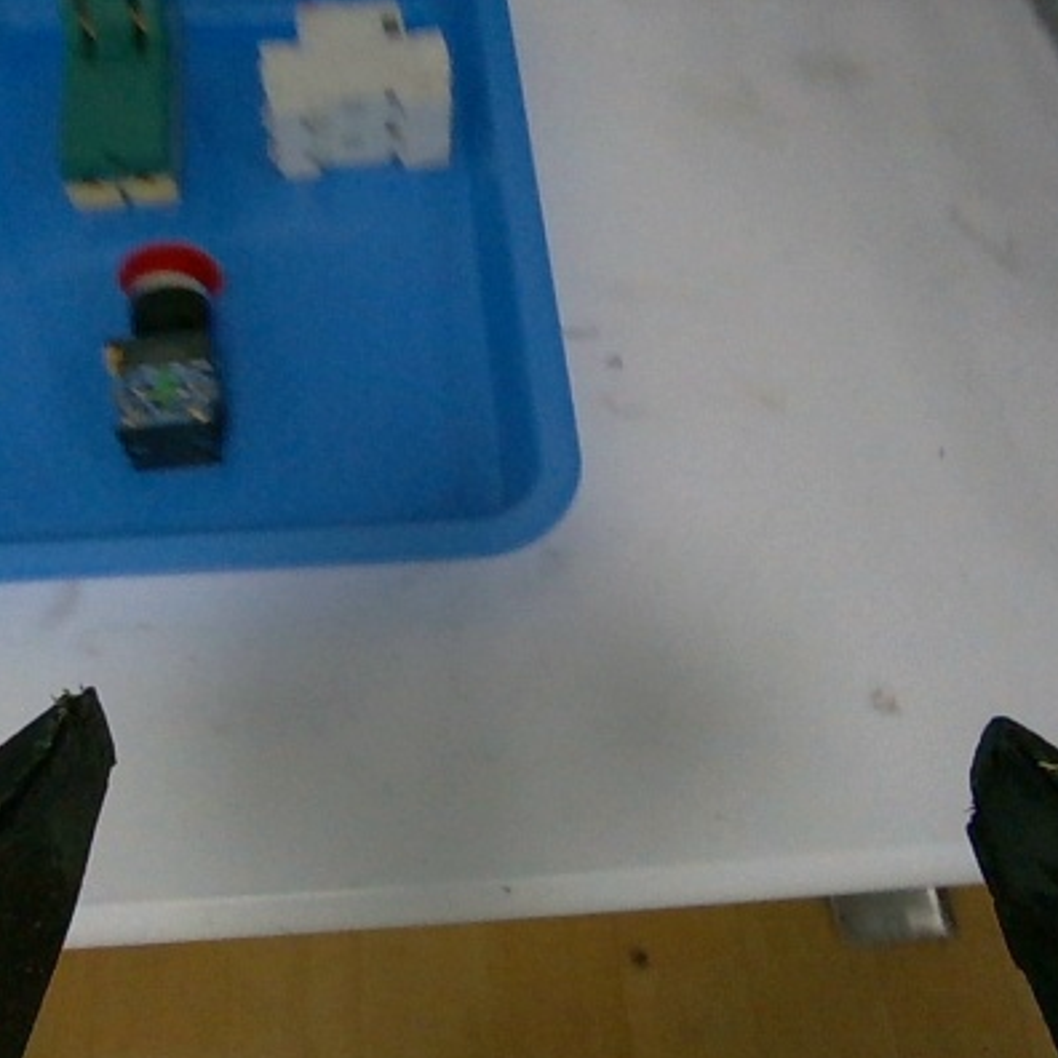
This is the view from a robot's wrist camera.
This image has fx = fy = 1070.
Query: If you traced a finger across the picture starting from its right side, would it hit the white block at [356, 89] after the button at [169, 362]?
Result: no
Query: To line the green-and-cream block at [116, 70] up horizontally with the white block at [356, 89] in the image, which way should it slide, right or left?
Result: right
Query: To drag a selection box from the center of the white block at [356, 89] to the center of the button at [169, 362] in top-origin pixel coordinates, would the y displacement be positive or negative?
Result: positive
